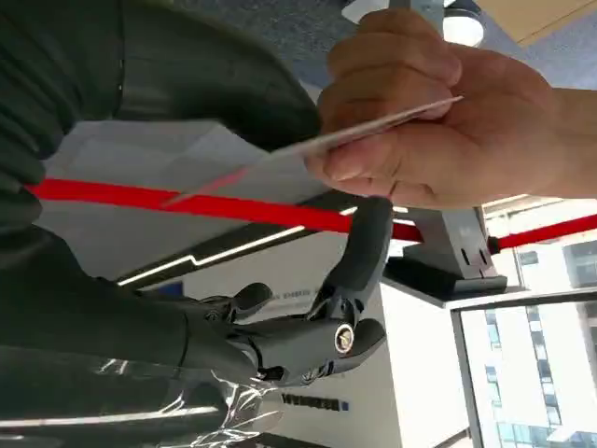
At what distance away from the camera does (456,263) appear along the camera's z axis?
3.373 ft

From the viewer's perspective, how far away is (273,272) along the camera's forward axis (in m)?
3.851

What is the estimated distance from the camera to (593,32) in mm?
1666

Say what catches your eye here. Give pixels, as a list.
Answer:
- card [340,140]

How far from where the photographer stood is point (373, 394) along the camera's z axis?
287.5cm

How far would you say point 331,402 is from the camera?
10.334 ft

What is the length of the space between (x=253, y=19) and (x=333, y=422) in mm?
2840

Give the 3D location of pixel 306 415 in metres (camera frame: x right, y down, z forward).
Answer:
(0.068, 1.589, 3.316)

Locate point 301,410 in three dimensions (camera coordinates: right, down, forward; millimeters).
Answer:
(30, 1567, 3373)

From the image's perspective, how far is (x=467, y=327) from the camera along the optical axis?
3.492 m

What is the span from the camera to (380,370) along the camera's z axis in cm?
287.0

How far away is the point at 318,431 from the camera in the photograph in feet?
10.500
